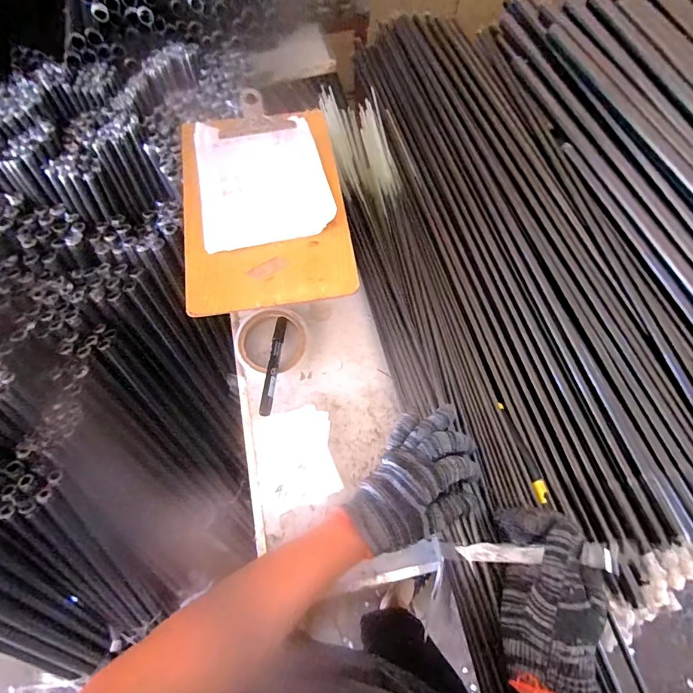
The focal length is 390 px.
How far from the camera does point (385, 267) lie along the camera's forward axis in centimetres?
53.1

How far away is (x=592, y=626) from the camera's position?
0.30m

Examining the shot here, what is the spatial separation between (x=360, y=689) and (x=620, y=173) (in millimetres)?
695

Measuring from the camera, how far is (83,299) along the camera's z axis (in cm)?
63.8

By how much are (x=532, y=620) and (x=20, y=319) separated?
0.77m

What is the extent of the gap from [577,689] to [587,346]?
35.3cm

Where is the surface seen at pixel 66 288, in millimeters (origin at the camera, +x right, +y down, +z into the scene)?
(-454, -94, 637)

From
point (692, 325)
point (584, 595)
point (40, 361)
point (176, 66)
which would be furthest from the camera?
point (176, 66)

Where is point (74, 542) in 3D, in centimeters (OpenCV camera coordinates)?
(-41.4, 29.8, 59.7)

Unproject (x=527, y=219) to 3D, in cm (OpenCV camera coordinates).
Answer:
(26.1, -18.3, 56.7)

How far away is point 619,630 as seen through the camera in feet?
1.31

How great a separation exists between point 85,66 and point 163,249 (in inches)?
12.56

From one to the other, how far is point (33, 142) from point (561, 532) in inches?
35.06

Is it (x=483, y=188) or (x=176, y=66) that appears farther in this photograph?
(x=176, y=66)

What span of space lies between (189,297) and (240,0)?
0.64 metres

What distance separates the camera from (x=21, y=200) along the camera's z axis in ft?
2.20

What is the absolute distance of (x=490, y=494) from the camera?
17.08 inches

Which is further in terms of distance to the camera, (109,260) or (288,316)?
(109,260)

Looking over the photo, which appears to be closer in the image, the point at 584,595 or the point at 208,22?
the point at 584,595

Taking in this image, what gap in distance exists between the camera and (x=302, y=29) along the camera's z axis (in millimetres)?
809

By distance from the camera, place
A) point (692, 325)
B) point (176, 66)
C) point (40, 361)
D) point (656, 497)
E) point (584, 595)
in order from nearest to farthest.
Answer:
point (584, 595), point (656, 497), point (692, 325), point (40, 361), point (176, 66)

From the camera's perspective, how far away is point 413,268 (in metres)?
0.54

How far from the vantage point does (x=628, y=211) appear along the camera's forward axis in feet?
1.83
